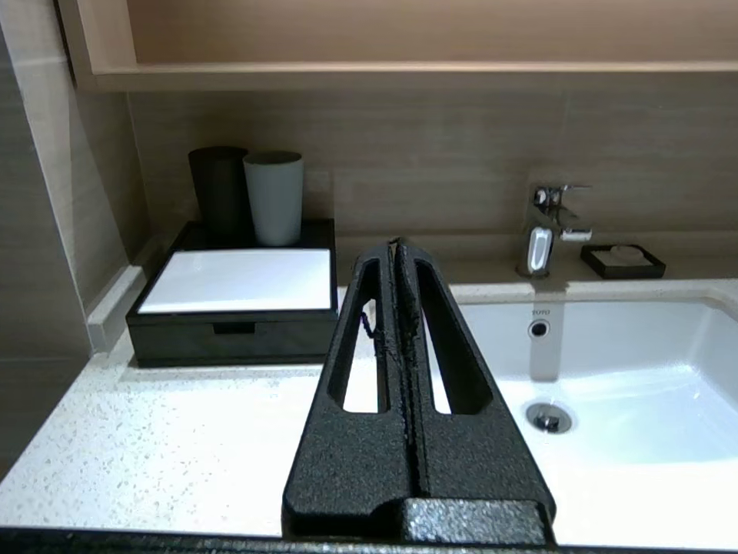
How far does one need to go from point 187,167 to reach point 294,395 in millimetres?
379

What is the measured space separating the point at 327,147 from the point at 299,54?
121 mm

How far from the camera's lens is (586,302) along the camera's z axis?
688mm

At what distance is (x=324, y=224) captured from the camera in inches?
27.91

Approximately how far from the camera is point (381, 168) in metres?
0.698

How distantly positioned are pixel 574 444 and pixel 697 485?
0.232 meters

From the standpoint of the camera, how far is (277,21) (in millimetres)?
602

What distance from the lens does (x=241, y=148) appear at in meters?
0.674

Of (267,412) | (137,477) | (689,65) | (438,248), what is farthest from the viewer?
(438,248)

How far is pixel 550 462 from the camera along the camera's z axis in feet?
1.972

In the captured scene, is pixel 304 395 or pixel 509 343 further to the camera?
pixel 509 343

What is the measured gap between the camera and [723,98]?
0.682m

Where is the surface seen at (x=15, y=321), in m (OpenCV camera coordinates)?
(-0.372, 0.047, 0.511)

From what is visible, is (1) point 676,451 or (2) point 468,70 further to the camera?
(1) point 676,451

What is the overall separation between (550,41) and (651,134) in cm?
20.0

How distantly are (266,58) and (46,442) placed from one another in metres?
0.485

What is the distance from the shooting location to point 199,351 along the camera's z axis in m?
0.509

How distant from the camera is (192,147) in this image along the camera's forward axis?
0.672m

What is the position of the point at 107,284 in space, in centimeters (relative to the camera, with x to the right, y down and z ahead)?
(-30.6, 0.9, 57.3)

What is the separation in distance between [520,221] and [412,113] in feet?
0.750

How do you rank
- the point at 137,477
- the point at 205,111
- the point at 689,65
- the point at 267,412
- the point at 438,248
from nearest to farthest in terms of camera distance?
the point at 137,477
the point at 267,412
the point at 689,65
the point at 205,111
the point at 438,248

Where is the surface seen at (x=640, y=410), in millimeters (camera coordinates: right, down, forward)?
(363, 179, 674)

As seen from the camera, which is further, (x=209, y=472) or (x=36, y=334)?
(x=36, y=334)
